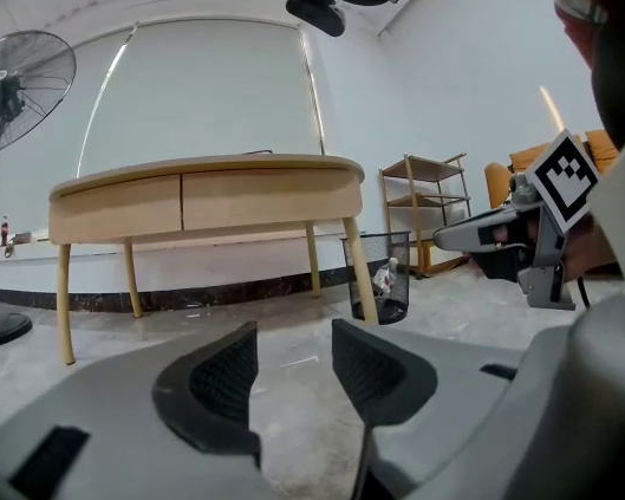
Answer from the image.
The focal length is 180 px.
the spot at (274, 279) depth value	857 mm
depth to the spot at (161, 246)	643 mm
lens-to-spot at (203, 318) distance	602 mm
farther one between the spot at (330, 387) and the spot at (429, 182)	the spot at (429, 182)
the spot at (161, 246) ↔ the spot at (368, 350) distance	911 mm
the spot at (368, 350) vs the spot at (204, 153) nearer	the spot at (368, 350)
